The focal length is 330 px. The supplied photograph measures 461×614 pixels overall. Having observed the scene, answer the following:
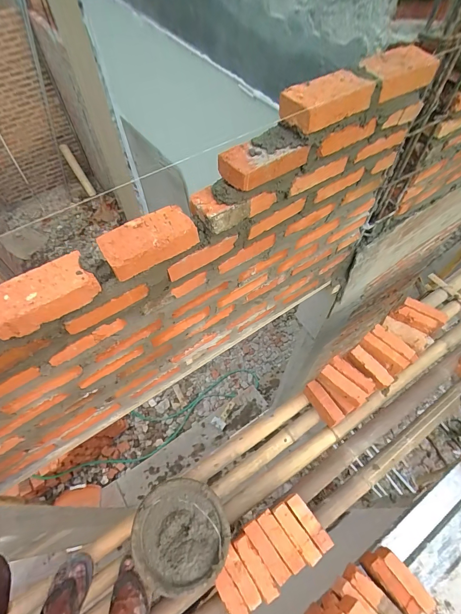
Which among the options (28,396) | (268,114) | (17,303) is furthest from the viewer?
(268,114)

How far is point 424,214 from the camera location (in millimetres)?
1244

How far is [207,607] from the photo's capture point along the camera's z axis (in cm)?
95.2

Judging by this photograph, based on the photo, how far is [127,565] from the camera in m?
0.977

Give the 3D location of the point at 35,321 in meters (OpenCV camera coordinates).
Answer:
(-0.300, 0.023, 0.510)

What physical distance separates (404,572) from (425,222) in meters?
1.184

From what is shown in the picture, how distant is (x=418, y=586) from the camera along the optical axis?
0.936m

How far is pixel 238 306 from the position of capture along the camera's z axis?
89.9 centimetres

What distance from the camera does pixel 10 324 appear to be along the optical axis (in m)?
0.490

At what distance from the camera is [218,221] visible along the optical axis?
1.918ft

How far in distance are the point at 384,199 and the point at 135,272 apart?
2.609ft

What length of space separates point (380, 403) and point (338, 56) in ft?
3.679

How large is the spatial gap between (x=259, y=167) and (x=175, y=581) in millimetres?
1002

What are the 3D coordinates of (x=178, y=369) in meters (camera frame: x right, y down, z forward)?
(-0.151, 0.180, 0.960)

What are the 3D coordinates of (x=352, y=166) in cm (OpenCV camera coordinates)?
(26.4, -30.6, 71.9)

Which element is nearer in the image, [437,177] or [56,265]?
[56,265]

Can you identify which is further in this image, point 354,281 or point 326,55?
point 354,281

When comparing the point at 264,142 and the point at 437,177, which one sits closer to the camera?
the point at 264,142

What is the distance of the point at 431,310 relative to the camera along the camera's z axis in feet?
4.138

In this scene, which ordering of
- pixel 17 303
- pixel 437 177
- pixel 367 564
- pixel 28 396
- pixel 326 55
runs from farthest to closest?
pixel 437 177
pixel 367 564
pixel 326 55
pixel 28 396
pixel 17 303

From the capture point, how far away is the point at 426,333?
1.255 meters

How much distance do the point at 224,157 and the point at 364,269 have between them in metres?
0.858

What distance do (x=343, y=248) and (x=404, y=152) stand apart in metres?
0.301
